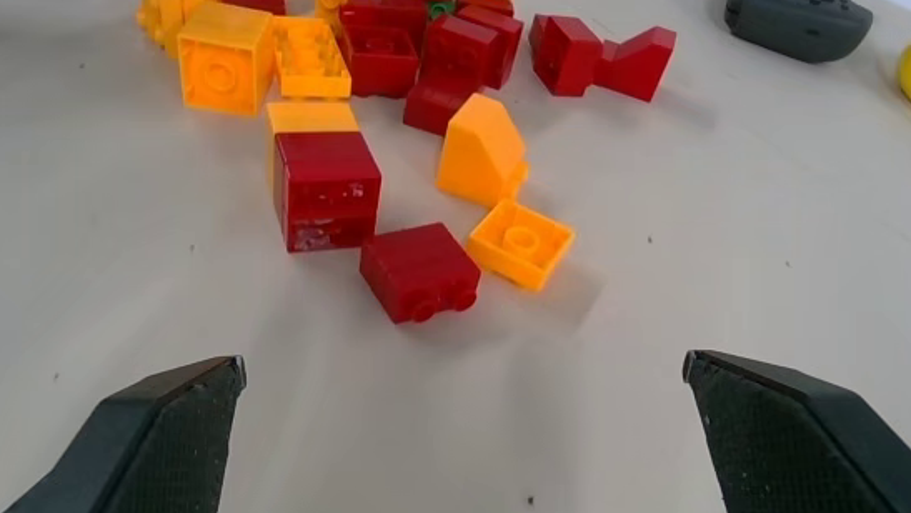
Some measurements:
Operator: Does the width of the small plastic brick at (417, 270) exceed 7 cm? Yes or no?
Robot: No
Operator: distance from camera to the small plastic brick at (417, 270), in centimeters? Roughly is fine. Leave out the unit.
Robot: 21
